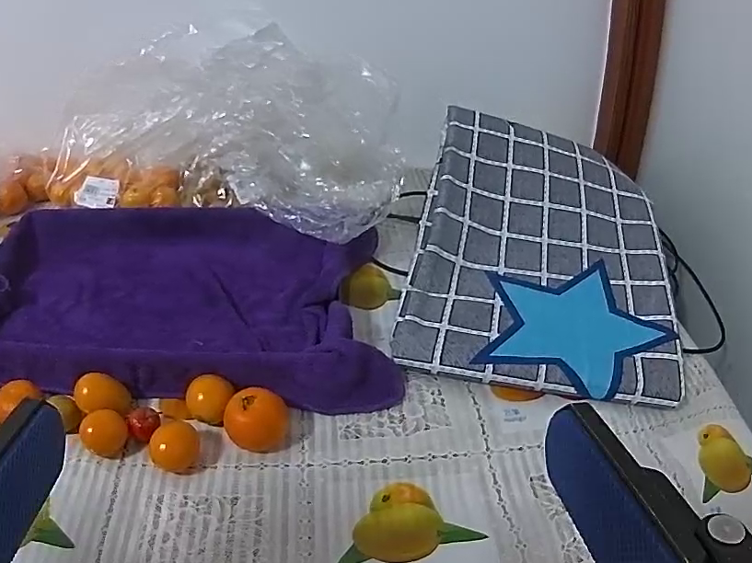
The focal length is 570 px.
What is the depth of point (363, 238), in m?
0.521
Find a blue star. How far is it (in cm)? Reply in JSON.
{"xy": [572, 327], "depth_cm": 41.4}
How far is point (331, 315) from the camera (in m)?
0.428
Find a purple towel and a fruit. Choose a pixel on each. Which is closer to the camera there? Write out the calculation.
Purple towel: pixel (158, 298), depth ≈ 49.2 cm
Fruit: pixel (256, 419), depth ≈ 35.0 cm
Depths: 35.0 < 49.2
Closer to the camera: fruit
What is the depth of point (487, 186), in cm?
53.9
